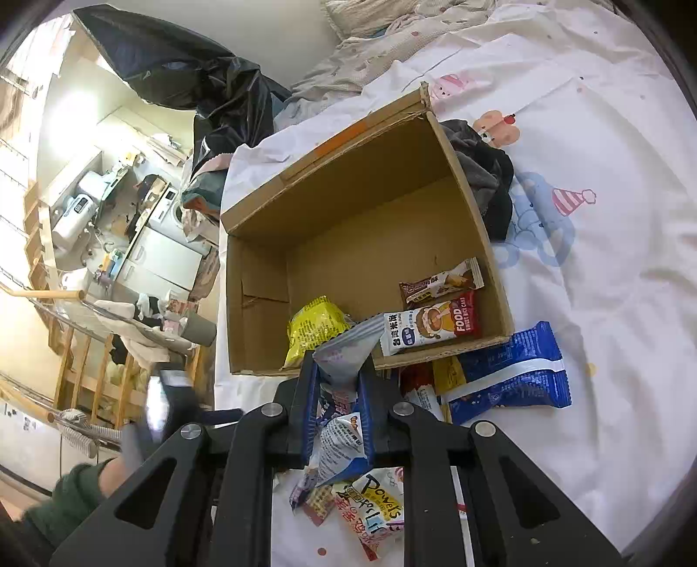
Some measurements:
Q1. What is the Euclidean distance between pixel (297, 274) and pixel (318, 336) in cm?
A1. 13.9

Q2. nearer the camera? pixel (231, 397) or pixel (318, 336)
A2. pixel (318, 336)

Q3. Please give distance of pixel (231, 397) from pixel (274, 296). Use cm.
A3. 22.1

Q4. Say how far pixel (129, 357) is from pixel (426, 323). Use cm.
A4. 191.5

